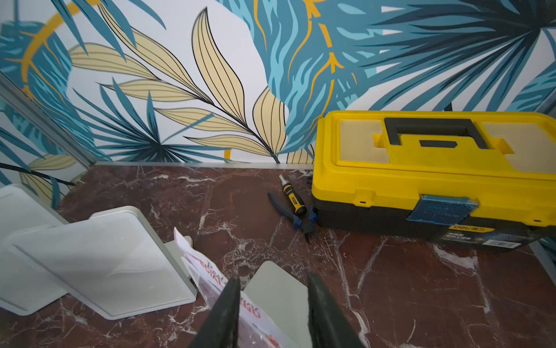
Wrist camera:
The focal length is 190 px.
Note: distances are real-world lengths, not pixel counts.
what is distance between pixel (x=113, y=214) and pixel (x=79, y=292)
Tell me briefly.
17.6 centimetres
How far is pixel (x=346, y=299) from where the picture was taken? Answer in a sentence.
The camera is 33.9 centimetres from pixel (x=346, y=299).
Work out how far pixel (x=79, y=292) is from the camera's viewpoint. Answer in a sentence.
It's 30.8 centimetres away.
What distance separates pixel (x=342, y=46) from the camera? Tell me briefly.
Roughly 35.5 centimetres from the viewpoint.
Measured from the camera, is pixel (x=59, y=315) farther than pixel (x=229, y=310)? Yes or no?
Yes
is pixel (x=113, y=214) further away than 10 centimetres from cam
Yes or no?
Yes
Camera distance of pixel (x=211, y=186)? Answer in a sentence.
Its depth is about 53.6 centimetres.
